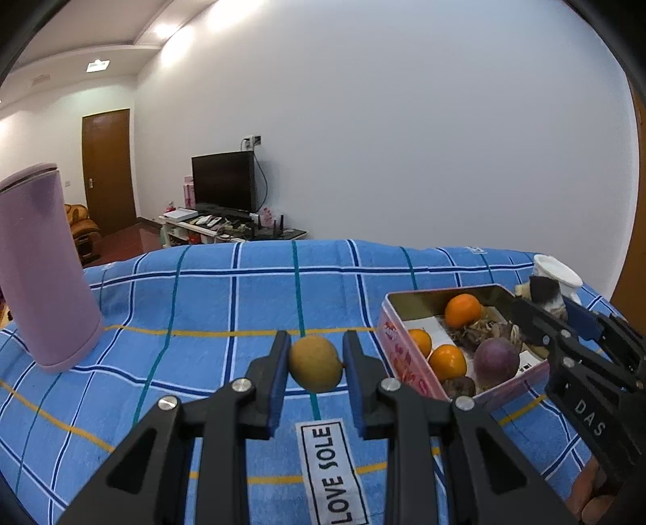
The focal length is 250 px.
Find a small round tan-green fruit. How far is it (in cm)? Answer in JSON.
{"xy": [315, 365], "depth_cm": 9.9}
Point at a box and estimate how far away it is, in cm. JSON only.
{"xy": [402, 362], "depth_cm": 20.7}
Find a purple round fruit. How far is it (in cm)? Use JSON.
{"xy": [496, 360], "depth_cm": 17.1}
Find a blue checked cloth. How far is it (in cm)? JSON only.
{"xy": [189, 316], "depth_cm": 26.3}
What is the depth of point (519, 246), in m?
0.934
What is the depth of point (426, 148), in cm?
103.8
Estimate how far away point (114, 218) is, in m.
3.011
